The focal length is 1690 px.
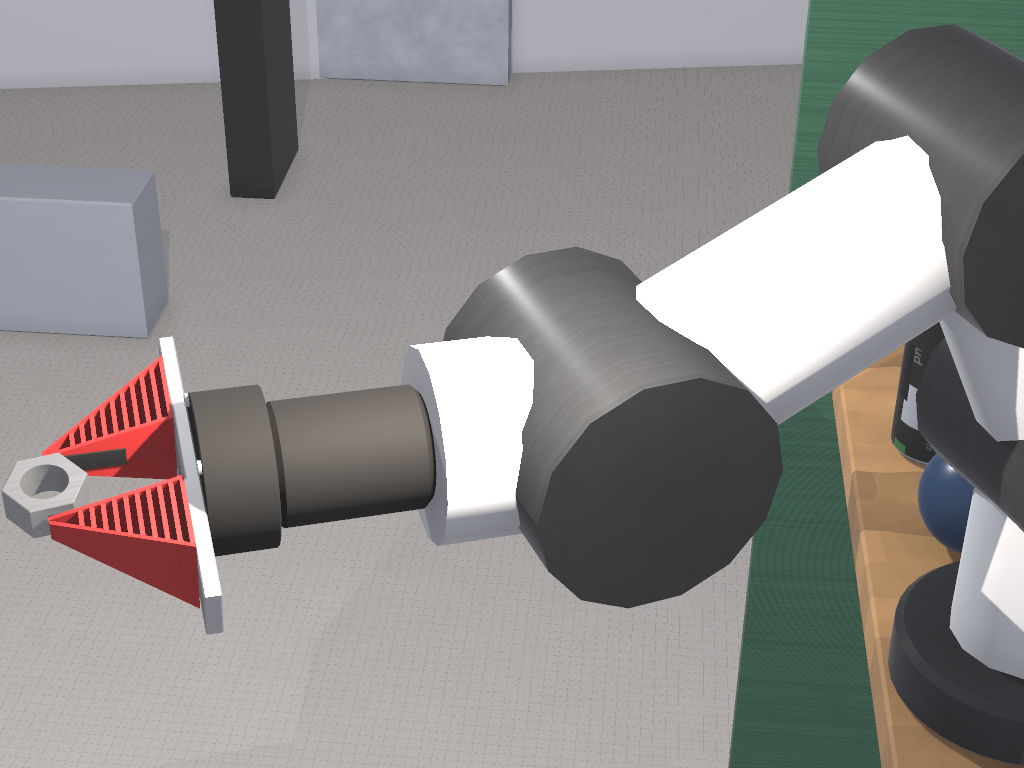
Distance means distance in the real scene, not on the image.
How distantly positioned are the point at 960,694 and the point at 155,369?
423 mm

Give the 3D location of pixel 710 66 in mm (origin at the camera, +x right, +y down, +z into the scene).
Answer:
(462, -739, 3935)

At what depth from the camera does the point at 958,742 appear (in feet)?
2.70

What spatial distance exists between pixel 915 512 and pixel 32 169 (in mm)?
2147

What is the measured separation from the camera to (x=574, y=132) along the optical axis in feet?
11.82

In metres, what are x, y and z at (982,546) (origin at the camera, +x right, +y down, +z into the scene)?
(0.224, 0.077, 0.804)

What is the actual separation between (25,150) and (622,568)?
3.12 metres

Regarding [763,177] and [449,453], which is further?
[763,177]

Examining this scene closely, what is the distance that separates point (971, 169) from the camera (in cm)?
63.4

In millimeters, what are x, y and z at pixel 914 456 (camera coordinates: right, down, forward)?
(246, 44, 1031)

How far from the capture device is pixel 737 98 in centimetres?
377.3

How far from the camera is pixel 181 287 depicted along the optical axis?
300.5 cm

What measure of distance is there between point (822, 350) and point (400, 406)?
160 millimetres

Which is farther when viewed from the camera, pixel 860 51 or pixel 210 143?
pixel 210 143

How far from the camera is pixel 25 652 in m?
2.17

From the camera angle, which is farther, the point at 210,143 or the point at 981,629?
the point at 210,143

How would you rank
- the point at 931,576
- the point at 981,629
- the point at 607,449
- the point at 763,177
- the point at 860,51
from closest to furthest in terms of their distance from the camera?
1. the point at 607,449
2. the point at 981,629
3. the point at 931,576
4. the point at 860,51
5. the point at 763,177

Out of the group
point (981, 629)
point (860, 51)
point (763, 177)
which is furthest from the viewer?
point (763, 177)

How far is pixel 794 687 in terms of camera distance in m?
1.74

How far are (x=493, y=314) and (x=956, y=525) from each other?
0.39 m

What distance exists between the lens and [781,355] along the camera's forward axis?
2.055 feet

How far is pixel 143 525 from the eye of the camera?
57.3 centimetres

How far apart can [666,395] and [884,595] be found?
0.39 meters
